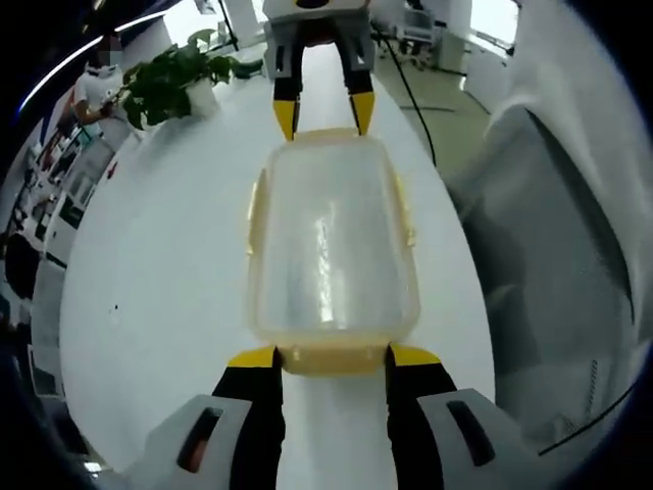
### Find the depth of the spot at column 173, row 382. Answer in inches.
In this image, the depth of the spot at column 173, row 382 is roughly 7in.

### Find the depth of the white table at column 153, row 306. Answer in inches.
In this image, the depth of the white table at column 153, row 306 is roughly 9in.

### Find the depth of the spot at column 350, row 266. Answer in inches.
In this image, the depth of the spot at column 350, row 266 is roughly 8in.

